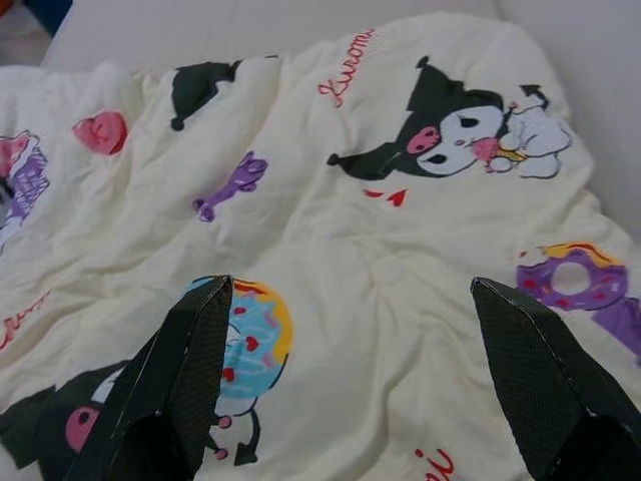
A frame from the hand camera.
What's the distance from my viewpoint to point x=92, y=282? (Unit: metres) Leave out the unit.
0.44
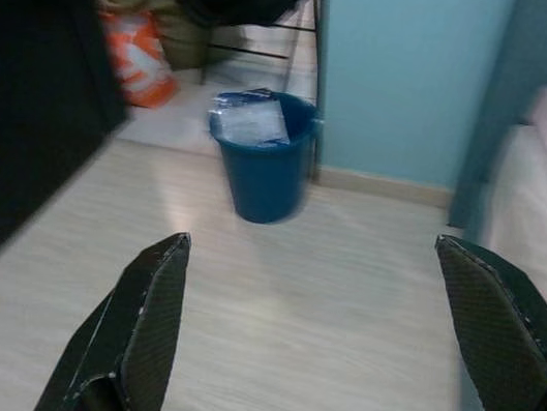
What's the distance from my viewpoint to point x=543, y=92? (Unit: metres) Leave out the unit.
0.82
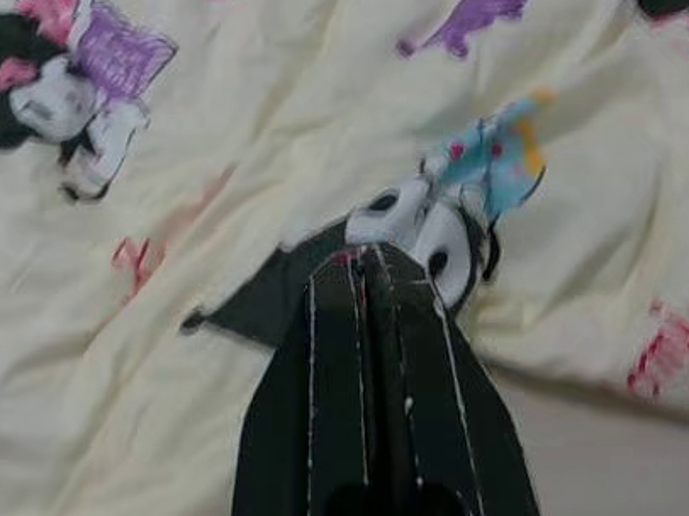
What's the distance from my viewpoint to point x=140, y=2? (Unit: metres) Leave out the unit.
0.59
